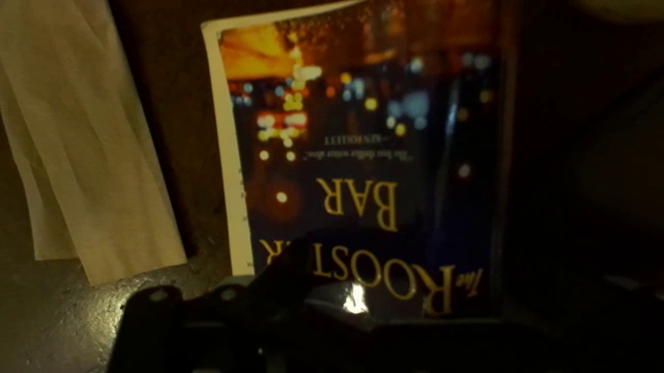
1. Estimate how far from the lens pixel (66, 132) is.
0.217 meters
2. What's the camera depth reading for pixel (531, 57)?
0.130 meters
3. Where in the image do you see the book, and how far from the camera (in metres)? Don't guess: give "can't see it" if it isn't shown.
(358, 114), 0.135 meters
